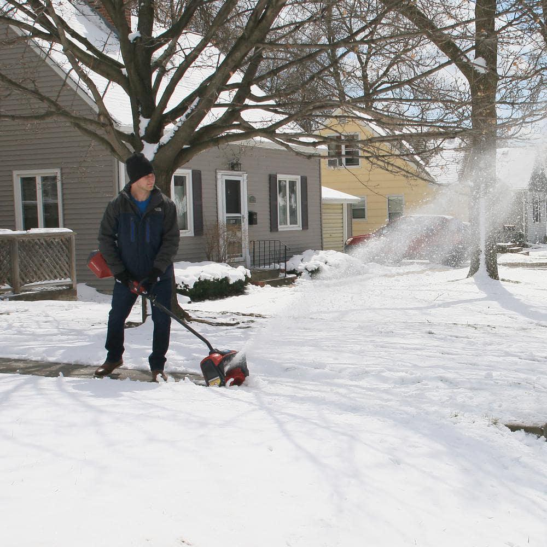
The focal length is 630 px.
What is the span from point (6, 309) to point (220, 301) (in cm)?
465

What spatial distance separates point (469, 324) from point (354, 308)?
2.26 metres

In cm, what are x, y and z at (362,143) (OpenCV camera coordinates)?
(116, -170, 816)

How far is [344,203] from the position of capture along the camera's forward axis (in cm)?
2466

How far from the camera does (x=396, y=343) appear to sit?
21.7 ft

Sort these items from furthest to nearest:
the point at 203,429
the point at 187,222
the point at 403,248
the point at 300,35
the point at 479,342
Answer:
the point at 403,248
the point at 187,222
the point at 300,35
the point at 479,342
the point at 203,429

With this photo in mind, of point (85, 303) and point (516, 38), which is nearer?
point (516, 38)

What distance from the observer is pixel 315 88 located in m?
8.95

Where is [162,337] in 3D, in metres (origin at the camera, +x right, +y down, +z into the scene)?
(-0.89, 0.52, 5.04)

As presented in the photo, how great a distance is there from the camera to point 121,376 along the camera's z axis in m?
5.14

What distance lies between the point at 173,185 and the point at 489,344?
10.2 m

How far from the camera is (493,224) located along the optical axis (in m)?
14.9

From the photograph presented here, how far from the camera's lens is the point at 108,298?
1357cm

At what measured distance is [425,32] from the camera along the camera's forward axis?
6953mm

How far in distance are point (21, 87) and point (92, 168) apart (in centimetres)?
627

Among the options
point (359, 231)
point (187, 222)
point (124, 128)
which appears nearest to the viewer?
point (124, 128)

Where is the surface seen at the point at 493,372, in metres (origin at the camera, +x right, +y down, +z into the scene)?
(1.85, 0.84, 5.27)

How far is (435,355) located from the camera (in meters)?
5.96

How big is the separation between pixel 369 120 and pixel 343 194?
57.1 feet

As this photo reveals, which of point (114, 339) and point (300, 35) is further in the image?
point (300, 35)

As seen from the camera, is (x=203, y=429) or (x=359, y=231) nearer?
(x=203, y=429)

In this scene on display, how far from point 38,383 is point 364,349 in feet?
10.1

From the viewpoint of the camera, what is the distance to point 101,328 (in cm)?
769
